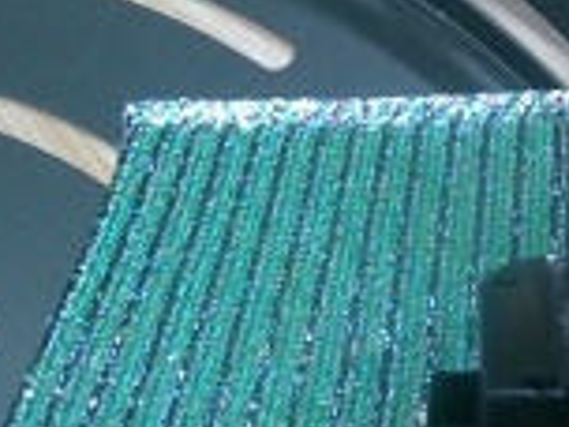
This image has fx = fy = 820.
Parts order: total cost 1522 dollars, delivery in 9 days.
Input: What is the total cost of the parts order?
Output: 1522 dollars
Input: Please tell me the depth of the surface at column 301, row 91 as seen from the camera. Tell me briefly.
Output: 7.0 in, roughly.
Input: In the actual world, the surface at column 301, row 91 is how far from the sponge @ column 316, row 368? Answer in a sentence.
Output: I'd say 2.7 in.
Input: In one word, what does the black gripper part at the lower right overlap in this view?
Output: Sponge
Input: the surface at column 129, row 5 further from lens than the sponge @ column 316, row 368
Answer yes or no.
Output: yes
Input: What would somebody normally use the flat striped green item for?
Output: It looks like something for scrubbing dishes or other dirty surfaces.
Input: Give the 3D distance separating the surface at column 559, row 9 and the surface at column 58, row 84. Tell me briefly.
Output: Around 4.4 in, point to point.
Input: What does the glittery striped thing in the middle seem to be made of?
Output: It seems to be made of woven fibres with shiny metallic-looking threads.
